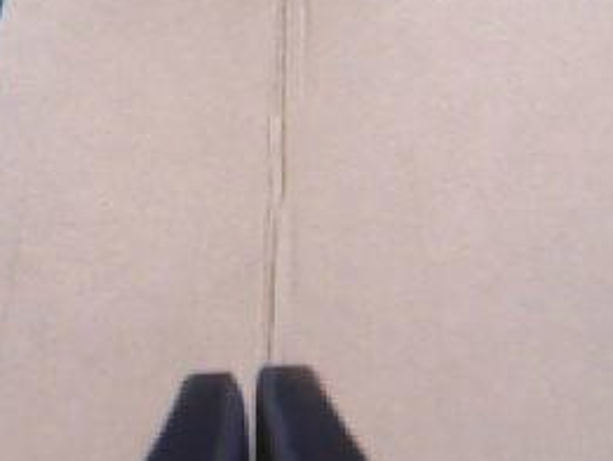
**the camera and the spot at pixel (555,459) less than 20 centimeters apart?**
Nope.

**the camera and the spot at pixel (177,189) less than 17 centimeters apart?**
Nope.

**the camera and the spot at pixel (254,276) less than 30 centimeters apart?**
Nope.

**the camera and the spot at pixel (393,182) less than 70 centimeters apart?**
Yep.

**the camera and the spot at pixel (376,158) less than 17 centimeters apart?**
Nope.

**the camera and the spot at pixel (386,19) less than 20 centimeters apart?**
Nope.

